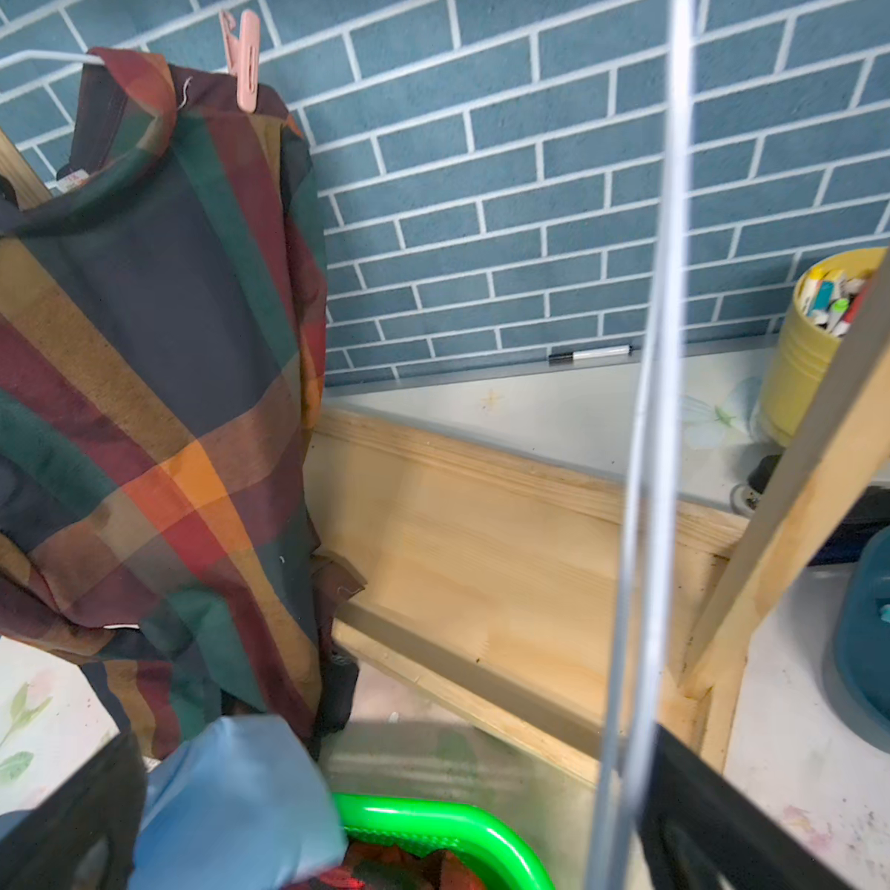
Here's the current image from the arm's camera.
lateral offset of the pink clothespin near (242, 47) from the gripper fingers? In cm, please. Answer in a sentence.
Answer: The TCP must translate sideways to align with the pink clothespin near (242, 47), by 9.8 cm left.
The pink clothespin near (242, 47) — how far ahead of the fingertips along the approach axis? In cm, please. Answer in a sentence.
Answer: The pink clothespin near (242, 47) lies ahead of the gripper tips, along the gripper axis, by 37.7 cm.
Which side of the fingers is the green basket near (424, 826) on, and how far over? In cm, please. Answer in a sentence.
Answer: Taken left-right from the claw, the green basket near (424, 826) is located 3.2 cm right.
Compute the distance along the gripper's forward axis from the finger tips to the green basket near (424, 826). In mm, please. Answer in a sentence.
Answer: Only counting the approach direction, the green basket near (424, 826) is forward of the fingertip plane by 136 mm.
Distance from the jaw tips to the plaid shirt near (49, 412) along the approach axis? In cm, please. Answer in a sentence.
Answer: Along the tool axis, the plaid shirt near (49, 412) sits beyond the tool tip by 24.7 cm.
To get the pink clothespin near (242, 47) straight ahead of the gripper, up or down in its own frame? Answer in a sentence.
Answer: To aim directly at the pink clothespin near (242, 47), the end effector must shift, in its own frame, up.
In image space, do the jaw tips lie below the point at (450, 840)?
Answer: No.
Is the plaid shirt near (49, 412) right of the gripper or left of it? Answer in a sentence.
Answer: In the photo, the plaid shirt near (49, 412) is found to the left of the gripper.
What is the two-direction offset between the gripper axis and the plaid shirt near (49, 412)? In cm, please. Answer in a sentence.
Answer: To line the gripper up with the plaid shirt near (49, 412) in its own frame, it should move 22.0 cm left and 3.4 cm down.
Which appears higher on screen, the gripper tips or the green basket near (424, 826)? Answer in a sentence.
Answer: The gripper tips are higher in the picture.
